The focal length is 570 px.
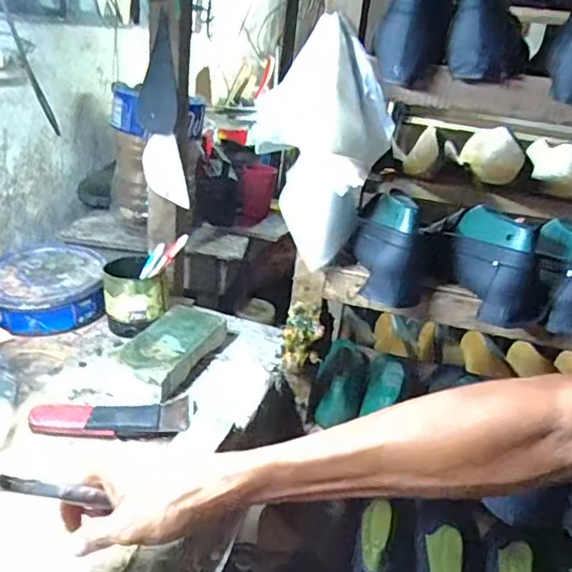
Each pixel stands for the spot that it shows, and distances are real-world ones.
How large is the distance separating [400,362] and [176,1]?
67.1cm

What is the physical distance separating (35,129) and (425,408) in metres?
0.996

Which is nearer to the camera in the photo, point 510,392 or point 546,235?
point 510,392

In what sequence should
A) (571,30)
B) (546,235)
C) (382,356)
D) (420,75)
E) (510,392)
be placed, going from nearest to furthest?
1. (510,392)
2. (571,30)
3. (420,75)
4. (546,235)
5. (382,356)

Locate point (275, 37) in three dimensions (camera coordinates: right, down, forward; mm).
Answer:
(-38, -886, 2078)

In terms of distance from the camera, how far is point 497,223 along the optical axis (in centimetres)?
66.8

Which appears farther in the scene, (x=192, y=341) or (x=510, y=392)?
(x=192, y=341)

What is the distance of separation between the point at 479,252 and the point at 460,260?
0.121 ft

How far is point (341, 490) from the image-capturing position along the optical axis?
423 mm

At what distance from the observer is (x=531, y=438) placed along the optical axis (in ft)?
1.268

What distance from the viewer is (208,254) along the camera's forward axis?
1112 mm

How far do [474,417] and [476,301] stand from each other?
323 millimetres

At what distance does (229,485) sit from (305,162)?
40.7 centimetres

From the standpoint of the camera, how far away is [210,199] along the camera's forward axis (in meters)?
1.289

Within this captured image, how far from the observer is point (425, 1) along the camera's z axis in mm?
587

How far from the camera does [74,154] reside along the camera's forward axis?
1.255m

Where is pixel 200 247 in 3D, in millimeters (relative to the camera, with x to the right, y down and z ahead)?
(-172, -77, 1148)

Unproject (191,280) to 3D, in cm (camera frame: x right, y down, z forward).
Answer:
(-19.0, -1.1, 115.1)

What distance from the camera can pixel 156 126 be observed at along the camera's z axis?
861 mm

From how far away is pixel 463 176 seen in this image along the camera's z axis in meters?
1.033

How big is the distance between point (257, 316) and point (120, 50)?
69.8cm

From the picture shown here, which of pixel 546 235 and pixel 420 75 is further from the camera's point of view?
pixel 546 235

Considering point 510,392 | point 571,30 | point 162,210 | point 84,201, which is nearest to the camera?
point 510,392
